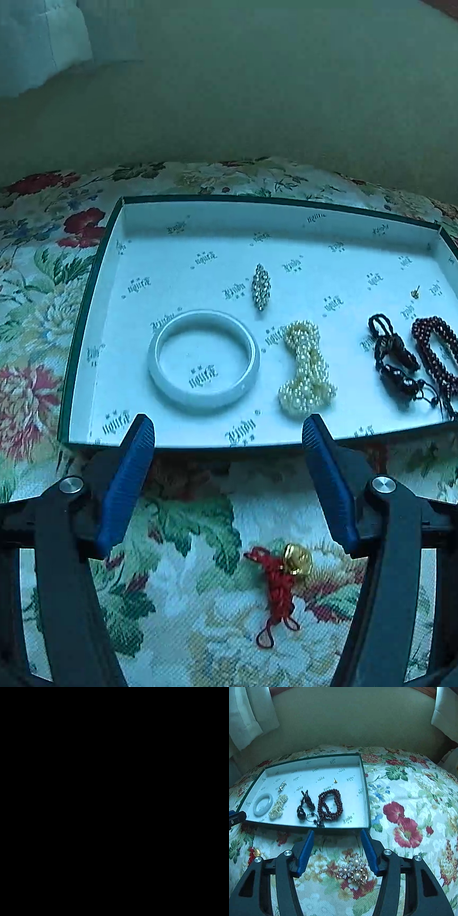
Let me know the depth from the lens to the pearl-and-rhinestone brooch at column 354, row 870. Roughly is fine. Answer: 0.13m
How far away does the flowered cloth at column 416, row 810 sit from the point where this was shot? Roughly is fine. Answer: 0.19m
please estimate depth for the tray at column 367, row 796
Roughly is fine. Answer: 0.18m
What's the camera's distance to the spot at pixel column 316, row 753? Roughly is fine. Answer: 0.37m
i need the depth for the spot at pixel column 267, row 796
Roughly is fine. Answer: 0.24m
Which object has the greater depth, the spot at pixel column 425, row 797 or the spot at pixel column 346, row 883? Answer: The spot at pixel column 425, row 797
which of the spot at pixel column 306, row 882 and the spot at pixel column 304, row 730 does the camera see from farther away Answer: The spot at pixel column 304, row 730
